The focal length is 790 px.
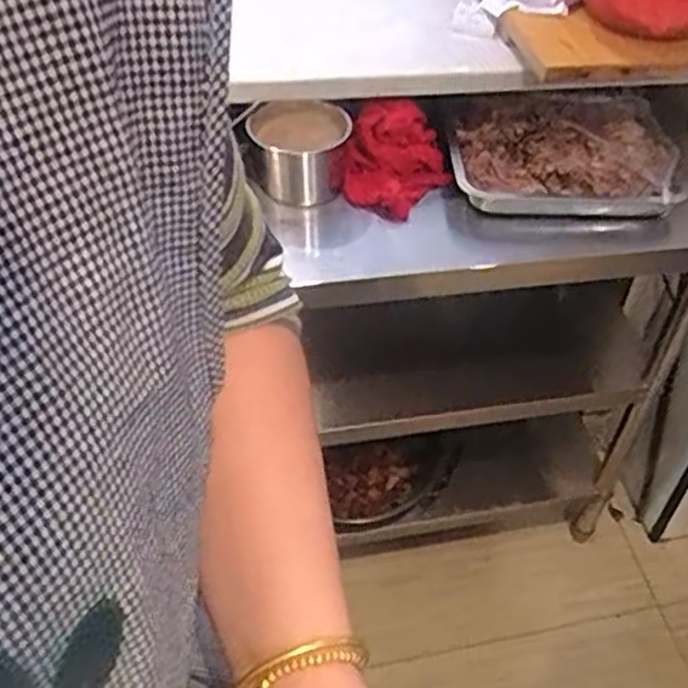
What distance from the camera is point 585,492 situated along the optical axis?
4.408ft

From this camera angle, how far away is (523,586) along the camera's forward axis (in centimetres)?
144.1

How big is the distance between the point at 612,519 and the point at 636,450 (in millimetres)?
141

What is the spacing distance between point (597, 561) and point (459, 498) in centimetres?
37.8

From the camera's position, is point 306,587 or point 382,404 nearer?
point 306,587

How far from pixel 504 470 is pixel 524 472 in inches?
1.96

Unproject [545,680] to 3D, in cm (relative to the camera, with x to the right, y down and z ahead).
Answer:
(33.9, 56.4, 130.1)

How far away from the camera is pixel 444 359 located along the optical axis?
1145 mm

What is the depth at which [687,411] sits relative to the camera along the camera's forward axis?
1358 mm

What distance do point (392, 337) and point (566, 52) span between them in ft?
1.498

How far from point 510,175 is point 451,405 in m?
0.345

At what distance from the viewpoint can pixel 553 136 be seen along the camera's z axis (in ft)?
3.244

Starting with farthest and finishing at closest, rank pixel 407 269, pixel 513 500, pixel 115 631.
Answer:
pixel 513 500, pixel 407 269, pixel 115 631

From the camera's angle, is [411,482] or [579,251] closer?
[579,251]

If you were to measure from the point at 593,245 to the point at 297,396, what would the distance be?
59.4 centimetres

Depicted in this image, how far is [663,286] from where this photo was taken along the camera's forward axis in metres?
1.207

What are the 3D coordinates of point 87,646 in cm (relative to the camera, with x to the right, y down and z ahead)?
(-7.0, 8.4, 22.7)

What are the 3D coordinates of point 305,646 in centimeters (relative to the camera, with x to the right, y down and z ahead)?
(-1.6, 12.6, 33.4)

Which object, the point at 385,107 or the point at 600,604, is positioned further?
the point at 600,604

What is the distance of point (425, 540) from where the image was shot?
1.340 meters

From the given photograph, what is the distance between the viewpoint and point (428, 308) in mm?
1197

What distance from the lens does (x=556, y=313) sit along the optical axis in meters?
1.224

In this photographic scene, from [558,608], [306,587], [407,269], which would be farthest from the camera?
[558,608]
